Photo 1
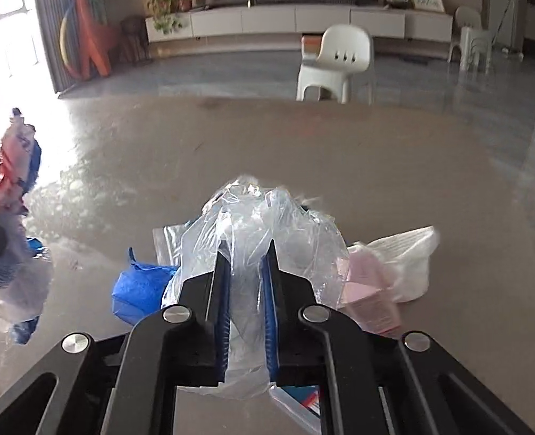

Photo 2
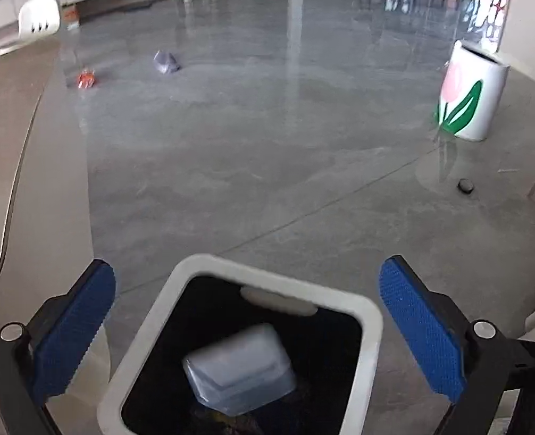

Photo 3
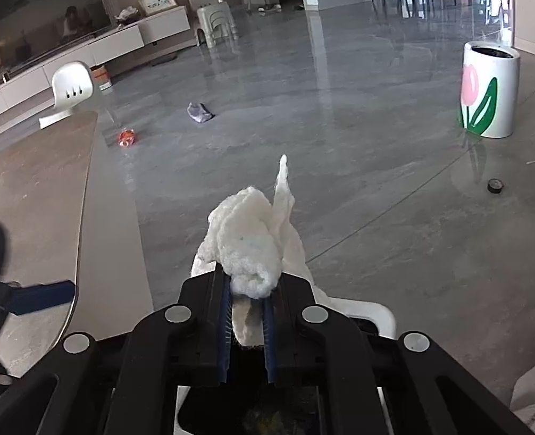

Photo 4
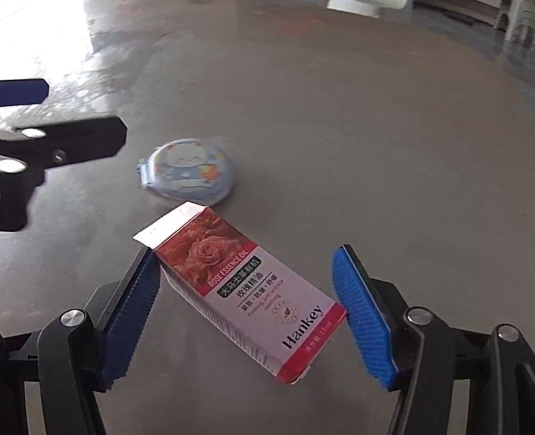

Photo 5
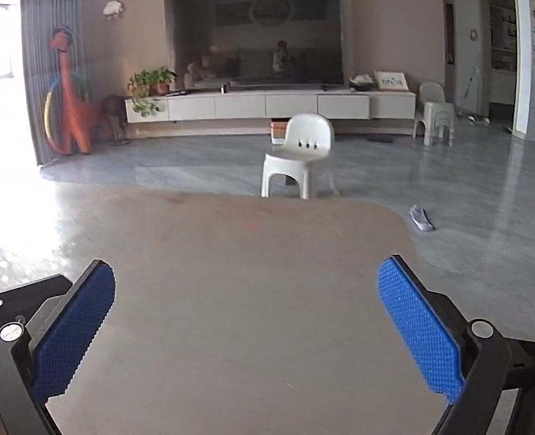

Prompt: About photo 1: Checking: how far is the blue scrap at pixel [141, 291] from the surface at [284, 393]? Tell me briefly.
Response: Best guess: 12.9 cm.

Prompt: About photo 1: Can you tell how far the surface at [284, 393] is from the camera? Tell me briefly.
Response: Close to 18.9 cm.

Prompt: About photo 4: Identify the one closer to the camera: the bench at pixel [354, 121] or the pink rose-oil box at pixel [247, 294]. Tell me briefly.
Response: That would be the pink rose-oil box.

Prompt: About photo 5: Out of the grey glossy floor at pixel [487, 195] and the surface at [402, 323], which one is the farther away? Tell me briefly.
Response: I think the grey glossy floor at pixel [487, 195].

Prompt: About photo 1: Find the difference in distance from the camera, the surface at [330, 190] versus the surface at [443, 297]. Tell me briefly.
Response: Roughly 13.3 cm farther from the camera.

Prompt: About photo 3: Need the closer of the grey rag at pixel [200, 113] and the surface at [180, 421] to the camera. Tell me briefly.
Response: I'd say the surface at [180, 421].

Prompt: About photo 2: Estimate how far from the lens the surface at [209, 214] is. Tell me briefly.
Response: It's 70.6 cm away.

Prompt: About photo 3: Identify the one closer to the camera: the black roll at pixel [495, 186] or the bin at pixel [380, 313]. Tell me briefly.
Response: It looks like the bin is nearer.

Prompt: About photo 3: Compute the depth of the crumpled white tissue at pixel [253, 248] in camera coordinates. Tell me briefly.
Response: The crumpled white tissue at pixel [253, 248] sits about 9.9 cm away.

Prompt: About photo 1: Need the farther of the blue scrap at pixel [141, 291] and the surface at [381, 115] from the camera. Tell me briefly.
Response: The surface at [381, 115] is further.

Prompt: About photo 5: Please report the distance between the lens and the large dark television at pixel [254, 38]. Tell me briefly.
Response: Approximately 246.2 cm.

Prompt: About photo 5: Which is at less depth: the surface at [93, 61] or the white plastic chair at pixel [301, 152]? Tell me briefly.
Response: The white plastic chair at pixel [301, 152].

